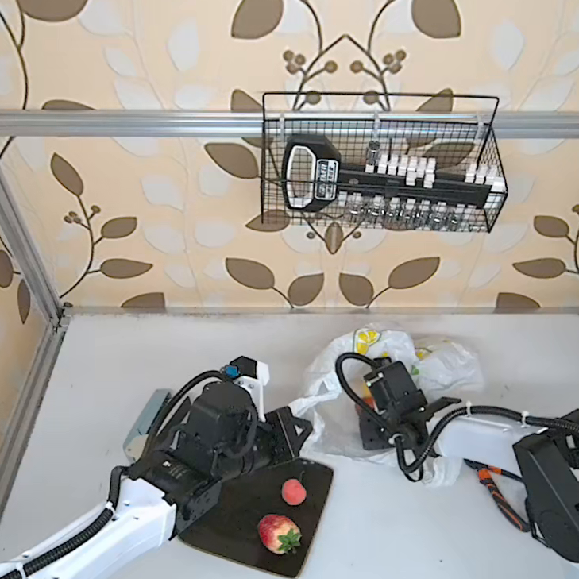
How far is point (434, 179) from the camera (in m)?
0.831
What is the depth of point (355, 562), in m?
0.897
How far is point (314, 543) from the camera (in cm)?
90.6
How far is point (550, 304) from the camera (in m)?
1.249
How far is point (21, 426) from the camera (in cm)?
111.4
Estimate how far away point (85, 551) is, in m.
0.499
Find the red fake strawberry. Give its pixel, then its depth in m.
(280, 535), 0.862 m
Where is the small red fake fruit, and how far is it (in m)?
(293, 491), 0.928 m
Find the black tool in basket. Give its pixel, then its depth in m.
(315, 175), 0.858 m
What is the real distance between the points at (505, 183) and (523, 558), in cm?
56.6
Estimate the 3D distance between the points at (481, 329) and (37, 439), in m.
0.887
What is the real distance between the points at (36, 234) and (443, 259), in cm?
79.4
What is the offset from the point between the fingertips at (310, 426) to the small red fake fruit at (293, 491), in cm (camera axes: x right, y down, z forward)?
-2.5, 11.3, 10.9
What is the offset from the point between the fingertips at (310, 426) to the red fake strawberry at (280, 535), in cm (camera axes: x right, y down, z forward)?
-4.3, 16.4, 4.2
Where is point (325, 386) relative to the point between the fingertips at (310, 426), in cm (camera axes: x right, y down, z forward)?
2.2, -5.6, 3.4
